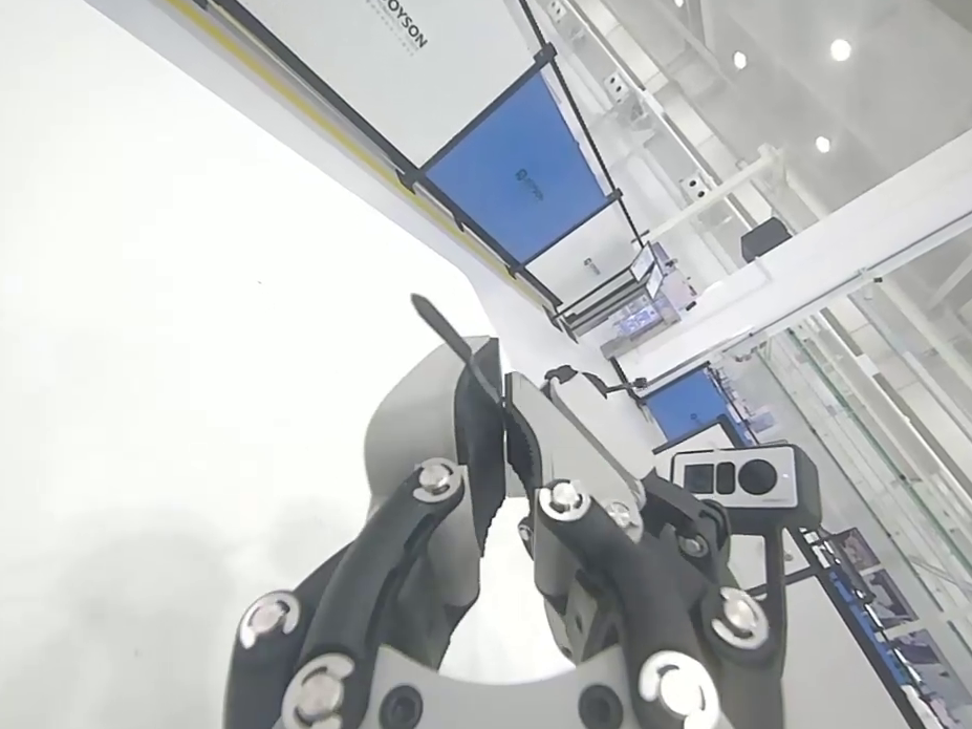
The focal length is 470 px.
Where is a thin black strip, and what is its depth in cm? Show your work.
Pixel: (543, 56)
Edges: (426, 172), (553, 48)
Apparent size = sqrt((553 - 426)**2 + (172 - 48)**2) = 177 px
True size ~ 87.5 cm
Distance = focal length * true size / apparent size = 470 * 87.5 / 177 = 232.3 cm
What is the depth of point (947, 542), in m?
4.04
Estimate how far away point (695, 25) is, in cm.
479.3
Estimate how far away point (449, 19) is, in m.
2.00
